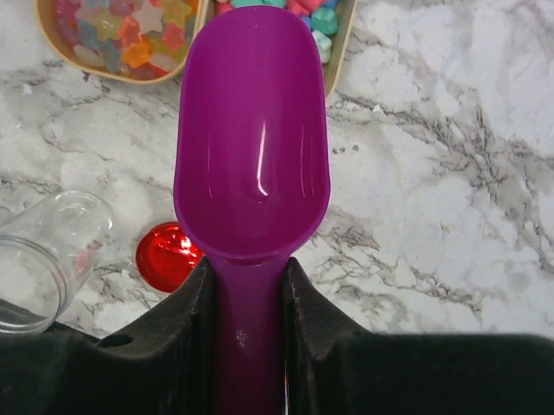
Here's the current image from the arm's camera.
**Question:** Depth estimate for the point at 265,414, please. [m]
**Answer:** 0.12 m

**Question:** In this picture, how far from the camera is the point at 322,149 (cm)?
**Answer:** 15 cm

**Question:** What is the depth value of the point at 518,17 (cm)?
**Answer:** 33 cm

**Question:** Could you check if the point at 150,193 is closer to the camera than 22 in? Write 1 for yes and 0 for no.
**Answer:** 1

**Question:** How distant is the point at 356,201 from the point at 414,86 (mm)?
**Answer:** 110 mm

